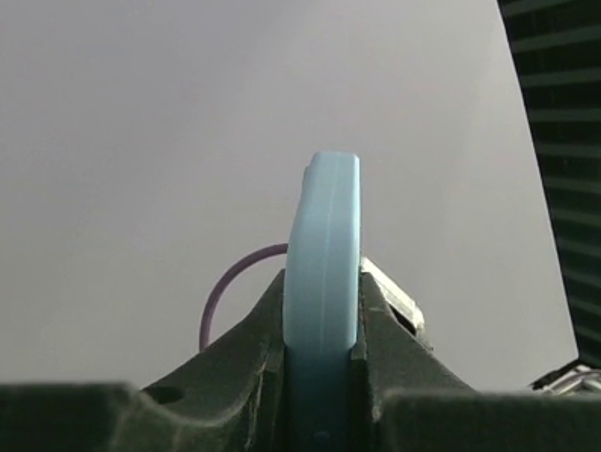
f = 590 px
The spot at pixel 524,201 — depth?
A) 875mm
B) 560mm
A

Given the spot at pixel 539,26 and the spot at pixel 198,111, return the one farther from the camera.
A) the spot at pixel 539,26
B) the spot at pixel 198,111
A

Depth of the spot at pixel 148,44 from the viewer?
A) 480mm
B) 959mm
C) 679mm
C

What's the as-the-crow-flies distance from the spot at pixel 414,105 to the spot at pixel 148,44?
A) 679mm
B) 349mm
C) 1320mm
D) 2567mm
B

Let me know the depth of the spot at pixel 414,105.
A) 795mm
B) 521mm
A

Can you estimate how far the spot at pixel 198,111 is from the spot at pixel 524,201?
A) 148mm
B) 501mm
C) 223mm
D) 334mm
B

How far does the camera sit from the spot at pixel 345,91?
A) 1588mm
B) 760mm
B

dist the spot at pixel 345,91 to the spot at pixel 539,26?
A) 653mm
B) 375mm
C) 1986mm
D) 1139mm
C

